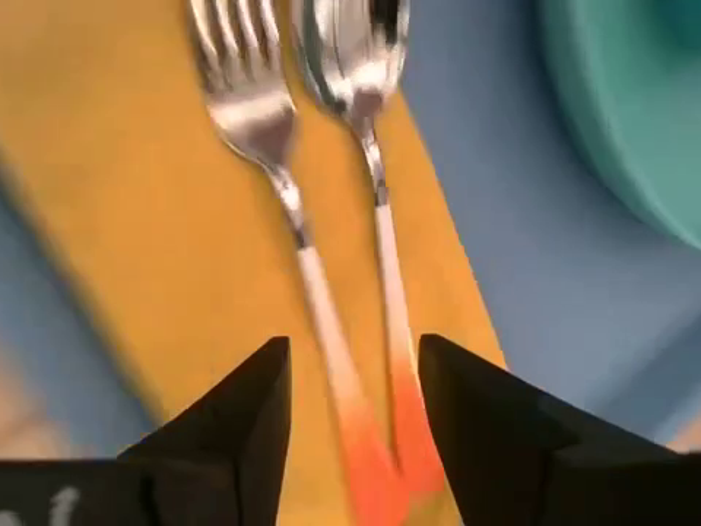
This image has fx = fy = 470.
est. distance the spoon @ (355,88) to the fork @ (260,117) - 3.1 centimeters
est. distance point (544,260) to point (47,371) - 18.8 centimeters
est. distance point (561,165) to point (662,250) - 8.0 centimeters
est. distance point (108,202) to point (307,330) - 7.2 centimeters
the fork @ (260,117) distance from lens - 13.9 centimeters
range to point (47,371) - 11.9 centimeters
